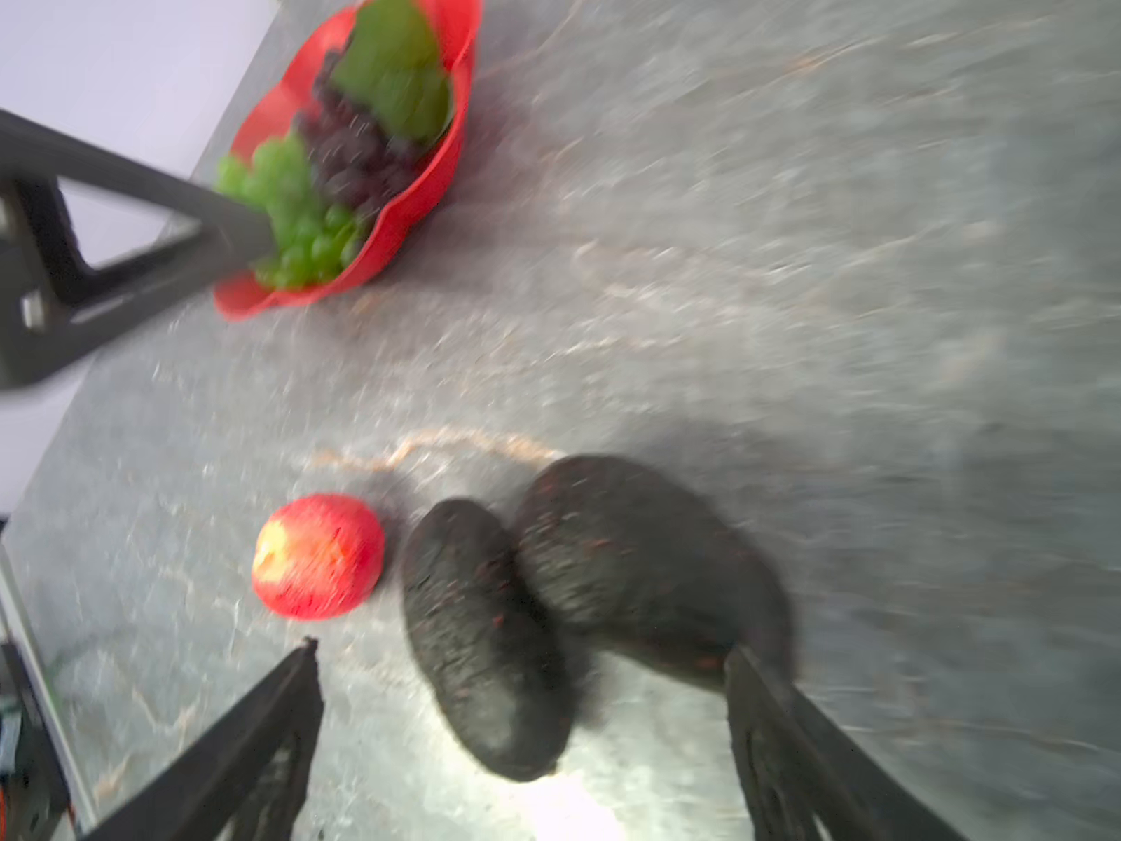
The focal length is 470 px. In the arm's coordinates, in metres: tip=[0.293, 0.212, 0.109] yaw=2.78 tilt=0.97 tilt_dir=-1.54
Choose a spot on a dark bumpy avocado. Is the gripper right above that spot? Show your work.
Dark bumpy avocado: pixel (483, 640)
Going straight down, the gripper lands at: (602, 656)
Gap right in the image ~ -0.040 m
Gap up in the image ~ 0.003 m
Image right, in the arm's axes = (cos(yaw), sin(yaw)) = (cos(2.78), sin(2.78)) = (-0.935, 0.354)
Image up, in the arm's axes = (-sin(yaw), cos(yaw)) = (-0.354, -0.935)
Move = gap right * image right + gap up * image up = -0.040 * (-0.935, 0.354) + 0.003 * (-0.354, -0.935) = (0.036, -0.017) m
Goal = tip + move = (0.293, 0.212) + (0.036, -0.017) = (0.329, 0.195) m
Length of the move = sqrt(0.036**2 + (-0.017)**2) = 0.040 m
Lined up (within 0.02 m)? 0.040 >= 0.02, so no
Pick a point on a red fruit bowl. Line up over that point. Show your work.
Red fruit bowl: pixel (451, 30)
Going straight down, the gripper lands at: (602, 656)
Gap right in the image ~ -0.076 m
Gap up in the image ~ 0.335 m
Image right, in the arm's axes = (cos(yaw), sin(yaw)) = (cos(2.78), sin(2.78)) = (-0.935, 0.354)
Image up, in the arm's axes = (-sin(yaw), cos(yaw)) = (-0.354, -0.935)
Move = gap right * image right + gap up * image up = -0.076 * (-0.935, 0.354) + 0.335 * (-0.354, -0.935) = (-0.048, -0.340) m
Goal = tip + move = (0.293, 0.212) + (-0.048, -0.340) = (0.245, -0.128) m
Length of the move = sqrt((-0.048)**2 + (-0.340)**2) = 0.343 m
Lined up before the move (within 0.02 m)? 0.343 >= 0.02, so no
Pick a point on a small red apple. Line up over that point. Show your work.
Small red apple: pixel (320, 541)
Going straight down, the gripper lands at: (602, 656)
Gap right in the image ~ -0.129 m
Gap up in the image ~ 0.040 m
Image right, in the arm's axes = (cos(yaw), sin(yaw)) = (cos(2.78), sin(2.78)) = (-0.935, 0.354)
Image up, in the arm's axes = (-sin(yaw), cos(yaw)) = (-0.354, -0.935)
Move = gap right * image right + gap up * image up = -0.129 * (-0.935, 0.354) + 0.040 * (-0.354, -0.935) = (0.106, -0.083) m
Goal = tip + move = (0.293, 0.212) + (0.106, -0.083) = (0.399, 0.129) m
Length of the move = sqrt(0.106**2 + (-0.083)**2) = 0.135 m
Lined up before the move (within 0.02 m)? 0.135 >= 0.02, so no
